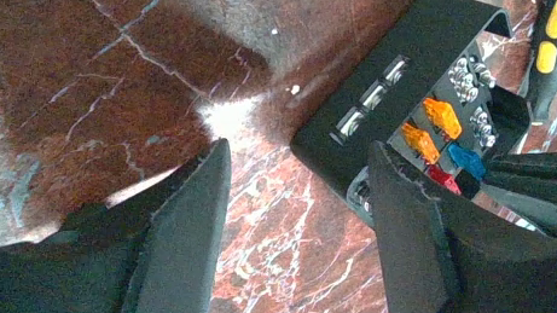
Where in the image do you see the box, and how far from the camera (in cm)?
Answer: column 421, row 39, 17cm
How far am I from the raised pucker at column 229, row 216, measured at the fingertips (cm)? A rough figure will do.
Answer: No raised pucker in view, so I can't say.
